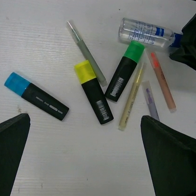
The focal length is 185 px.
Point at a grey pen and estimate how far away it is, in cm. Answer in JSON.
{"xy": [85, 51], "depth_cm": 30.2}
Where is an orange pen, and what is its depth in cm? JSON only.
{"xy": [162, 87], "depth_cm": 31.5}
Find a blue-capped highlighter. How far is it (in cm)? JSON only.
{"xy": [36, 97], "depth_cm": 28.2}
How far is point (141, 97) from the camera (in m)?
0.313
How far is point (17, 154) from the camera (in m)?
0.128
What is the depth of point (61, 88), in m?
0.300
